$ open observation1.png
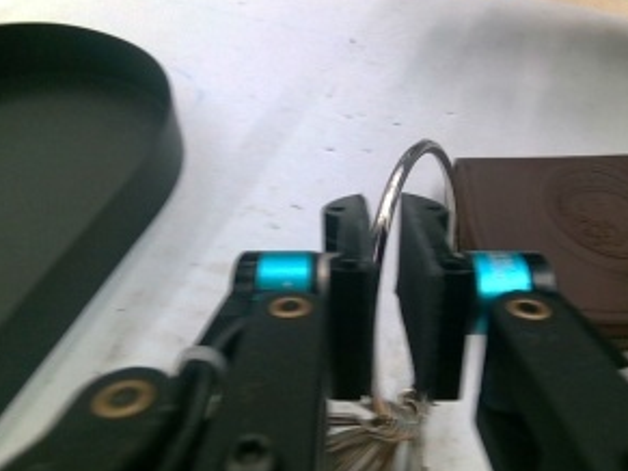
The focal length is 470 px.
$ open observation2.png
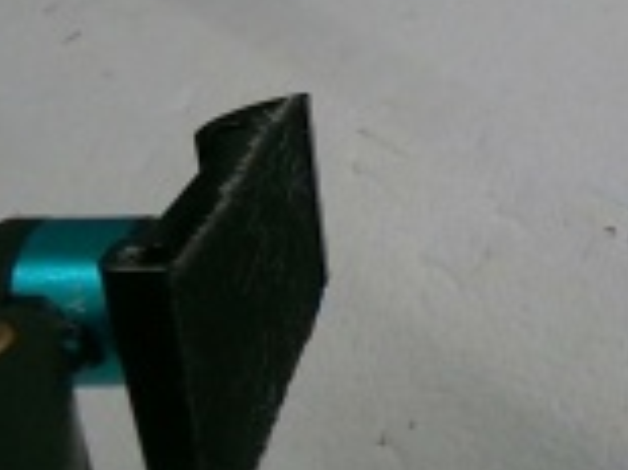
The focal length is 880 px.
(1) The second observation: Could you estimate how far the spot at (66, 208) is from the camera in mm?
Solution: 201 mm.
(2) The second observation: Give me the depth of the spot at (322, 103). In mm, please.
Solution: 209 mm.
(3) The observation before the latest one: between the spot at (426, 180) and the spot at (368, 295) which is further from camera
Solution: The spot at (426, 180).
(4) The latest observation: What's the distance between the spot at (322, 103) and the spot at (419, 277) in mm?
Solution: 56 mm.
